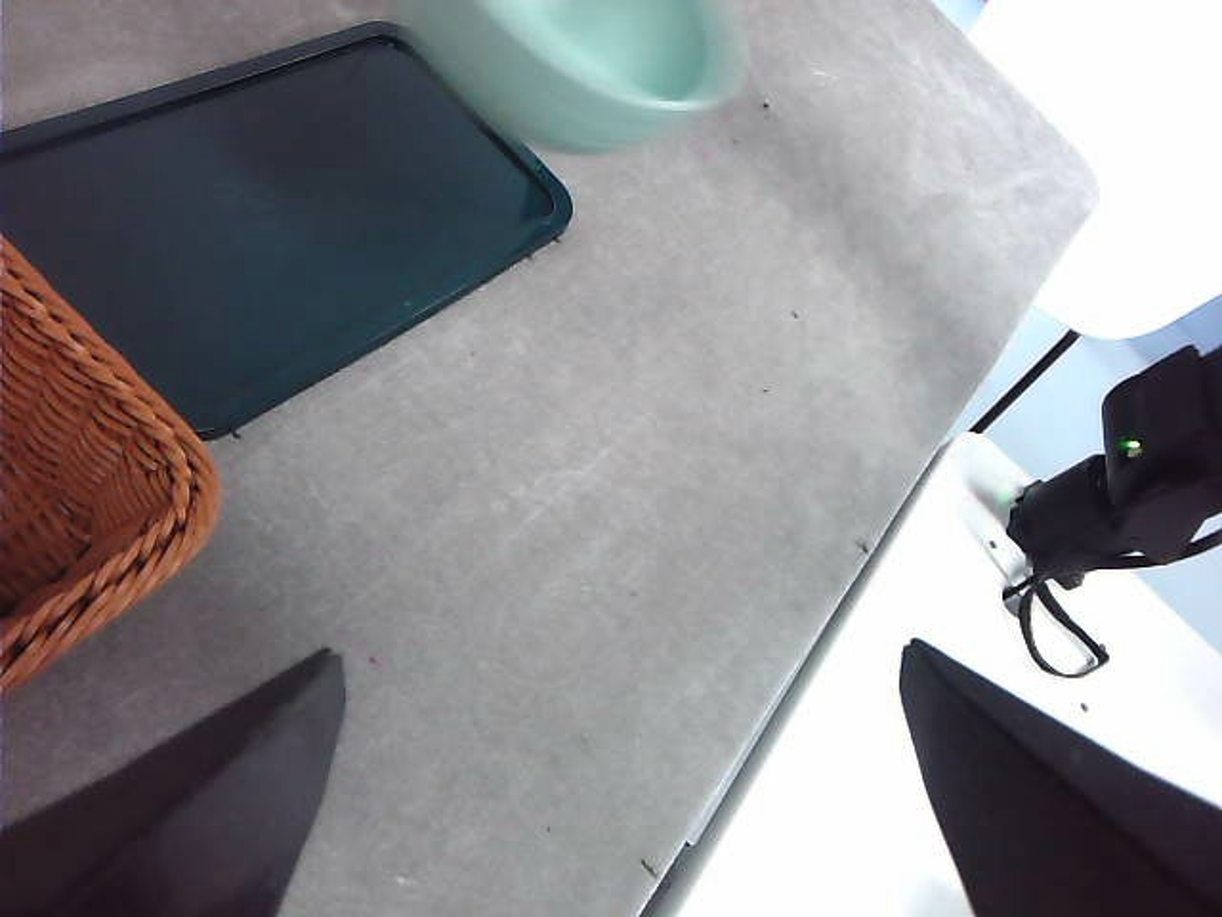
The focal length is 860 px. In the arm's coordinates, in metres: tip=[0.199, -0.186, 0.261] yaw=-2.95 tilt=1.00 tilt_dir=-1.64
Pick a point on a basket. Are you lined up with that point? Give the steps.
Basket: pixel (88, 480)
Going straight down, the gripper lands at: (376, 894)
Gap right in the image: about -0.124 m
Gap up in the image: about 0.121 m
Image right, in the arm's axes = (cos(yaw), sin(yaw)) = (cos(-2.95), sin(-2.95)) = (-0.982, -0.190)
Image up, in the arm's axes = (-sin(yaw), cos(yaw)) = (0.190, -0.982)
Move = gap right * image right + gap up * image up = -0.124 * (-0.982, -0.190) + 0.121 * (0.190, -0.982) = (0.145, -0.095) m
Target = tip + move = (0.199, -0.186) + (0.145, -0.095) = (0.344, -0.281) m
Distance to move = sqrt(0.145^2 + (-0.095)^2) = 0.173 m
Lined up (within 0.02 m)? 0.173 >= 0.02, so no
